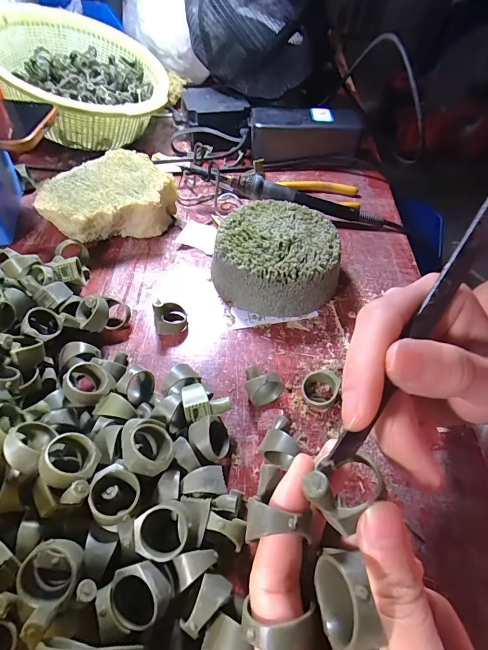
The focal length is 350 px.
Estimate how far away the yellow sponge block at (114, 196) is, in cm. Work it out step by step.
Edges: (33, 201), (177, 190)
True size ≈ 14.1 cm
Size in the image = √((177 - 33)² + (201 - 190)²) = 144 px
Depth = focal length · true size / size in the image = 350 · 14.1 / 144 = 34.3 cm
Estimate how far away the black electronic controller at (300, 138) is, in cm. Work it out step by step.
Edges: (251, 134), (362, 134)
True size ≈ 13.5 cm
Size in the image = 362 - 251 = 111 px
Depth = focal length · true size / size in the image = 350 · 13.5 / 111 = 42.6 cm
